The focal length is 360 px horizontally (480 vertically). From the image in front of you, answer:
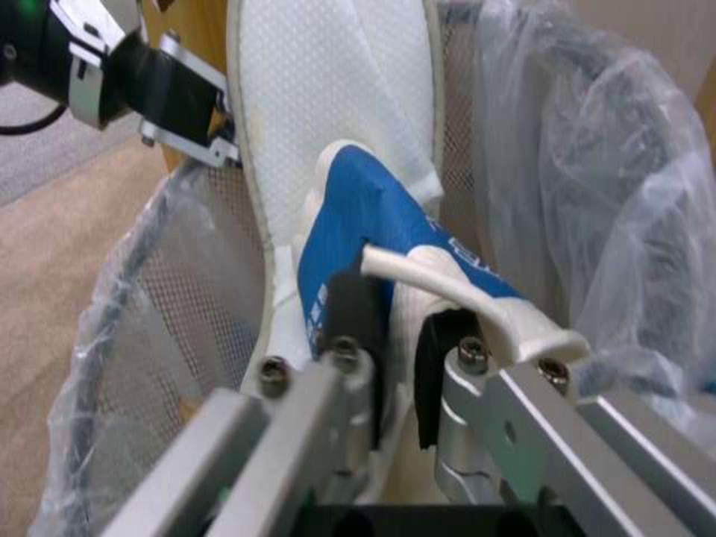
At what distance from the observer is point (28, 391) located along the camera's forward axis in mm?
502

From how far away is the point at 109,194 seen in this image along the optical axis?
79.3 cm

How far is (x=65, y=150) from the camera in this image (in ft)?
2.91

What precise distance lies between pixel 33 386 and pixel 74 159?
0.54 meters

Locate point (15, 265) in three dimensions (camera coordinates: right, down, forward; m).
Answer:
(-0.627, 0.001, 0.654)

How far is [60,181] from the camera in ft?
2.70

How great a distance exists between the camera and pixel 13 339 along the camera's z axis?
554mm

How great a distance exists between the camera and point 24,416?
0.48 m

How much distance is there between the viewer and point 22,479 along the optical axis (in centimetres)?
43.2

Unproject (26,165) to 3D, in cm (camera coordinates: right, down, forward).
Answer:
(-80.0, -17.9, 86.4)

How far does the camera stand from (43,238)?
0.70 m

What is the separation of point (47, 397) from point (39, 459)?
0.245ft

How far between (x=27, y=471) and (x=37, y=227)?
445mm

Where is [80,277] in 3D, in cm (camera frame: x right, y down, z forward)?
(-49.7, 1.7, 63.9)

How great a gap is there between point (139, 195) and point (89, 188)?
123mm

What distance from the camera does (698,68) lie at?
0.68 meters
